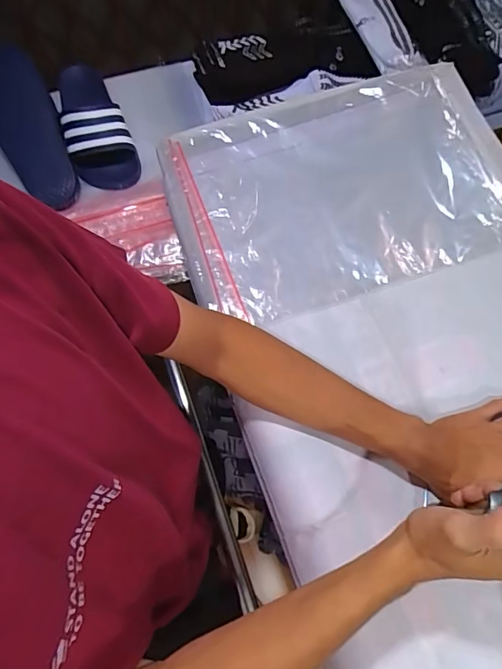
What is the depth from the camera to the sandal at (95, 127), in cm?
74.7
